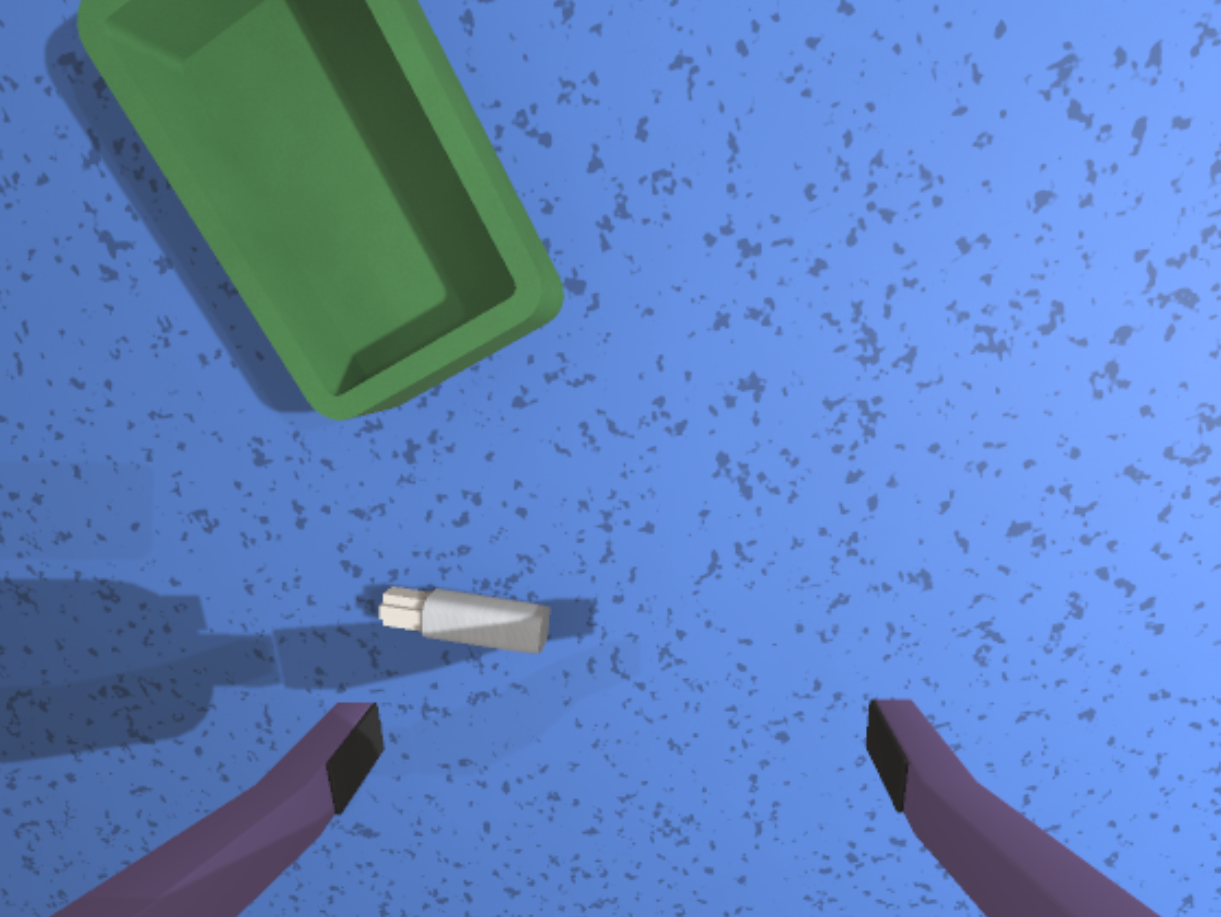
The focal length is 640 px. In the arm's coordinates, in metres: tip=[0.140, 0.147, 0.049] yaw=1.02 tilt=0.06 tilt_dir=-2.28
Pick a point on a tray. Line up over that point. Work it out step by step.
Tray: pixel (333, 182)
Where the gripper would land: (652, 585)
Error right in the picture ≈ -0.091 m
Error up in the picture ≈ 0.125 m
Picture right, in the arm's axes = (cos(yaw), sin(yaw)) = (cos(1.02), sin(1.02)) = (0.523, 0.852)
Picture up, in the arm's axes = (-sin(yaw), cos(yaw)) = (-0.852, 0.523)
Move = error right × picture right + error up × picture up = -0.091 × (0.523, 0.852) + 0.125 × (-0.852, 0.523) = (-0.154, -0.012) m
Goal = tip + move = (0.140, 0.147) + (-0.154, -0.012) = (-0.014, 0.135) m
Distance to move = √((-0.154)² + (-0.012)²) = 0.154 m
Lined up to begin with (within 0.02 m)? 0.154 ≥ 0.02, so no
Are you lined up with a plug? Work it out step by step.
Plug: pixel (467, 618)
Where the gripper would land: (652, 585)
Error right in the picture ≈ -0.060 m
Error up in the picture ≈ -0.006 m
Picture right, in the arm's axes = (cos(yaw), sin(yaw)) = (cos(1.02), sin(1.02)) = (0.523, 0.852)
Picture up, in the arm's axes = (-sin(yaw), cos(yaw)) = (-0.852, 0.523)
Move = error right × picture right + error up × picture up = -0.060 × (0.523, 0.852) + (-0.006) × (-0.852, 0.523) = (-0.026, -0.054) m
Goal = tip + move = (0.140, 0.147) + (-0.026, -0.054) = (0.114, 0.093) m
Distance to move = √((-0.026)² + (-0.054)²) = 0.060 m
Lined up (within 0.02 m)? 0.060 ≥ 0.02, so no
